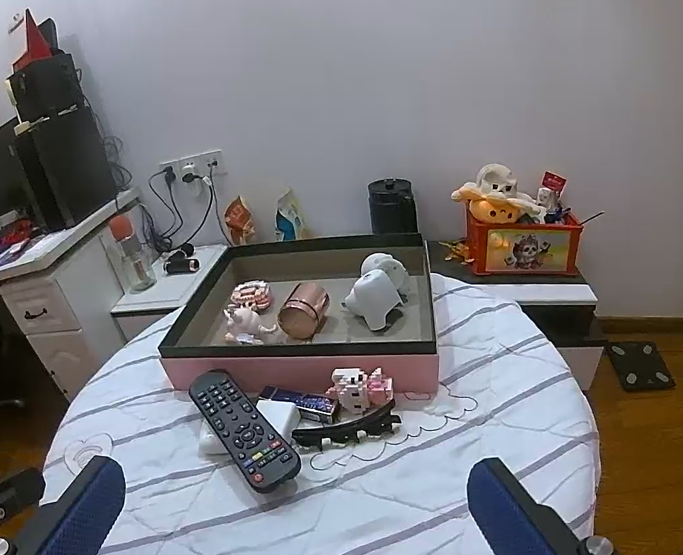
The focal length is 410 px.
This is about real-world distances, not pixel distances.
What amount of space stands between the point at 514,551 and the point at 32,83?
4.756 feet

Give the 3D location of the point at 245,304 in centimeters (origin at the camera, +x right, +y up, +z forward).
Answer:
(-12.1, -3.2, 50.5)

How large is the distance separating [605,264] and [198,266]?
1439 mm

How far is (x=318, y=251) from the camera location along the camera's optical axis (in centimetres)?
56.9

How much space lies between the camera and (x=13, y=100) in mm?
908

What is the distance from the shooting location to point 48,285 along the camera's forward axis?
37.52 inches

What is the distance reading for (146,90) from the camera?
1187 millimetres

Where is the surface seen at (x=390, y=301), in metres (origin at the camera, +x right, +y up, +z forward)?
(0.054, -0.026, 0.451)

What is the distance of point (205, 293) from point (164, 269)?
34.90 inches

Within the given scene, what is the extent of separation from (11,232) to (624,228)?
2.30 m

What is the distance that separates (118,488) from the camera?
90mm

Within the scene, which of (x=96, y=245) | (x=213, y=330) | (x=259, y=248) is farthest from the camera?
(x=96, y=245)

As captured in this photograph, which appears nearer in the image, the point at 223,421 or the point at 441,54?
the point at 223,421

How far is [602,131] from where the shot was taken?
3.529 ft

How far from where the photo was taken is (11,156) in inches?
45.69

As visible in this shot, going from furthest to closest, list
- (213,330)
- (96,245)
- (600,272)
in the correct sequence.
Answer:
(600,272)
(96,245)
(213,330)

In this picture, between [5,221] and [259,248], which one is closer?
[259,248]

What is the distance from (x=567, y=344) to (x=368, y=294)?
2.782 feet

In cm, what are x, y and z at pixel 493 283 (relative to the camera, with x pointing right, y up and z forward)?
(42.1, -0.6, 108.8)

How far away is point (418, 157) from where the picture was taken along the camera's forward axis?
122.9cm

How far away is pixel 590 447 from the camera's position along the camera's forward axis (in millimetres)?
289

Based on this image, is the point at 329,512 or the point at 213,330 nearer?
the point at 329,512

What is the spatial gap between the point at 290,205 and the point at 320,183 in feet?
0.40
